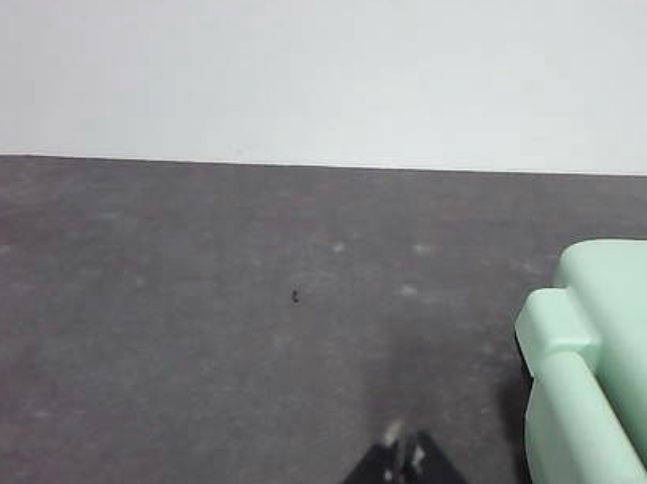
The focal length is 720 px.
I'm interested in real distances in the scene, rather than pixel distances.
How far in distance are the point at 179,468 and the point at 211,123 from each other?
44.2cm

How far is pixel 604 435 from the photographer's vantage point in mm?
232

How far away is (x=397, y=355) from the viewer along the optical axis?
0.411m

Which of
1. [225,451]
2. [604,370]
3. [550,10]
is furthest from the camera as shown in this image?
[550,10]

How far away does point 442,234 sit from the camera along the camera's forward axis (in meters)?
0.573

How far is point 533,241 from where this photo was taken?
0.565 metres

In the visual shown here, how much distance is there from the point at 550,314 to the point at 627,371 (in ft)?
0.158

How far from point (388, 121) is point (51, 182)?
12.10 inches

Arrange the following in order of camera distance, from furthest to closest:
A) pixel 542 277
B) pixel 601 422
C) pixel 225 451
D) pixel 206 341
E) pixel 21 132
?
pixel 21 132
pixel 542 277
pixel 206 341
pixel 225 451
pixel 601 422

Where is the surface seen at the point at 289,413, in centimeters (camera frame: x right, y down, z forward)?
(-1.7, 8.6, 36.3)

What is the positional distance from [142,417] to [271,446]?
2.65 inches

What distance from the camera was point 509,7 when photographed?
0.661m

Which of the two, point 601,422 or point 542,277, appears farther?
point 542,277

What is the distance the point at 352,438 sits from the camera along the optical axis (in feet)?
1.128

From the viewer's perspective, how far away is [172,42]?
2.233 feet

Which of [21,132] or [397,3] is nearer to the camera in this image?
[397,3]

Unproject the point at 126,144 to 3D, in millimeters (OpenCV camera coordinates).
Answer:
(-185, -92, 721)

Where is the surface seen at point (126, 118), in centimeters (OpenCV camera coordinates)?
(-18.1, -11.4, 71.0)

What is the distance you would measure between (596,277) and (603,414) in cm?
8.5

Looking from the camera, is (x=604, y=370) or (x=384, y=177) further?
(x=384, y=177)

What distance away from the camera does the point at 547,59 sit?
2.234 ft

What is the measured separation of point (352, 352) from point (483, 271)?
146mm

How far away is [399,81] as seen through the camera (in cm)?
69.1
